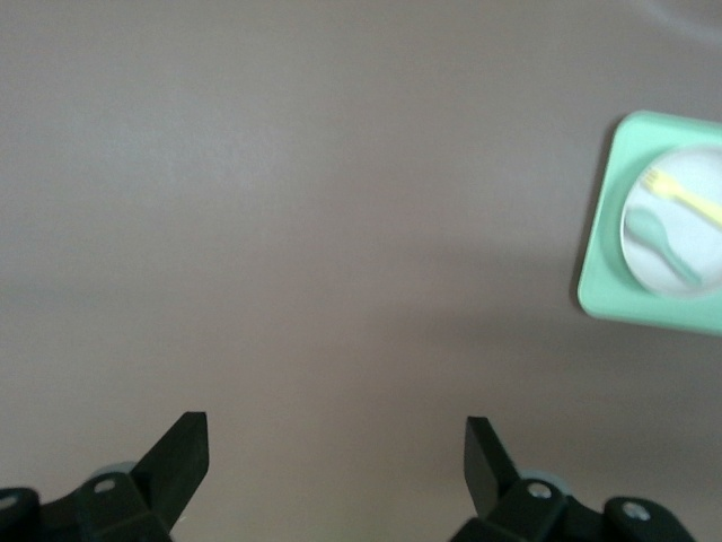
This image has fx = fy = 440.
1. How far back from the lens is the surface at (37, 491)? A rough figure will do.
That's 61 centimetres.
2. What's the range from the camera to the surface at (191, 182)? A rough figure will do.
Approximately 55 centimetres.
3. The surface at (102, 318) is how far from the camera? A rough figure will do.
Roughly 57 centimetres from the viewpoint.
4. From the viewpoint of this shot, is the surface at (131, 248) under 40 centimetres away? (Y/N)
N
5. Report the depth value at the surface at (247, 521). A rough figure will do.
Somewhere near 63 centimetres.
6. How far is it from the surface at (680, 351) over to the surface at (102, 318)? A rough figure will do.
I get 80 centimetres.
